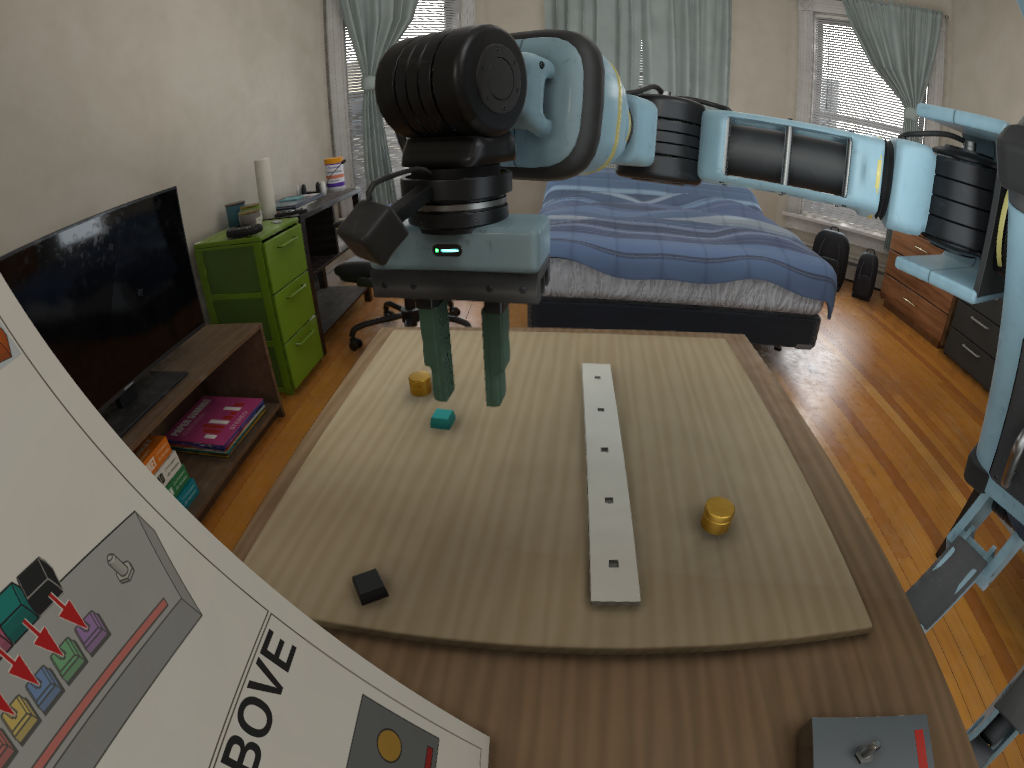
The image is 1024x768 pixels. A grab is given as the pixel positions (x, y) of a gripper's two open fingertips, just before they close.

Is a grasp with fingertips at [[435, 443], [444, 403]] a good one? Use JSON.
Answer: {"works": true}

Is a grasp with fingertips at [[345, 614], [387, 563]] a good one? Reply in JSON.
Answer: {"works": true}

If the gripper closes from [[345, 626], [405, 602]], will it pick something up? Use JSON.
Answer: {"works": false, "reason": "misses"}

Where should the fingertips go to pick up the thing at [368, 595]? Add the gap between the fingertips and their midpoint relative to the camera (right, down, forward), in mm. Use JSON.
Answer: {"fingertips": [[340, 600], [399, 579]], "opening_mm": 39, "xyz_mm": [-88, 127, 292]}

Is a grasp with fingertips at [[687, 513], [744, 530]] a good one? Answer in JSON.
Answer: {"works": true}

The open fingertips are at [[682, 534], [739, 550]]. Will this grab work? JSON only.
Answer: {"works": false, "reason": "misses"}

